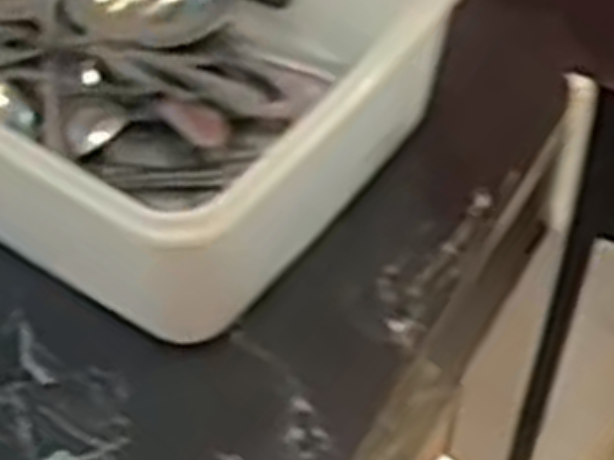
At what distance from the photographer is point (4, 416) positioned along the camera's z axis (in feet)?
1.71

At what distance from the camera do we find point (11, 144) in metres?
0.48

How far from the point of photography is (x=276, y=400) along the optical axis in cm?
52.6

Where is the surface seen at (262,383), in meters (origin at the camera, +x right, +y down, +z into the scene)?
(-0.017, 0.059, 0.532)

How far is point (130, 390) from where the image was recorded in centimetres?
52.9

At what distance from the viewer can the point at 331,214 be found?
0.57 metres

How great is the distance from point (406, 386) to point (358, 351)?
0.03m

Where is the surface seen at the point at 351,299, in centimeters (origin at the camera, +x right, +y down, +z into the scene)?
(1.7, 2.8, 56.3)

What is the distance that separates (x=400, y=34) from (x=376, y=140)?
0.06m

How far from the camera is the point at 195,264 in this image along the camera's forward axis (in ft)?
1.71

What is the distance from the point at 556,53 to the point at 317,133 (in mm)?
194

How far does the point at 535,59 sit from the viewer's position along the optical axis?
0.65m

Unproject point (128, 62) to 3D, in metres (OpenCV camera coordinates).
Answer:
(-0.081, -0.076, 0.624)

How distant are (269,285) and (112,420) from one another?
0.09 metres

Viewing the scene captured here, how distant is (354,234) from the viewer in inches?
22.67

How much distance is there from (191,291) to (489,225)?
140mm

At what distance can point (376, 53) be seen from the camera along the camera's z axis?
0.52 meters
